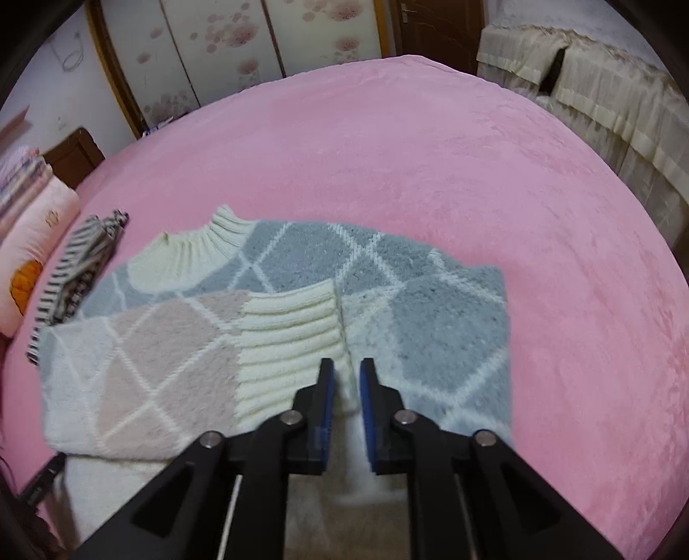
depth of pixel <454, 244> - 0.17 m.
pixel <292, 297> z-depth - 0.16 m.
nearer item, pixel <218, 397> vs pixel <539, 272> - Pixel <218, 397>.
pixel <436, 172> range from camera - 0.23 m.
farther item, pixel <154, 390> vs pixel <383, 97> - Pixel <383, 97>.
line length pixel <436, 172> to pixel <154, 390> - 0.30 m.
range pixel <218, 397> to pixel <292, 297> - 0.07 m.
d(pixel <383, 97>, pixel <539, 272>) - 0.45 m.
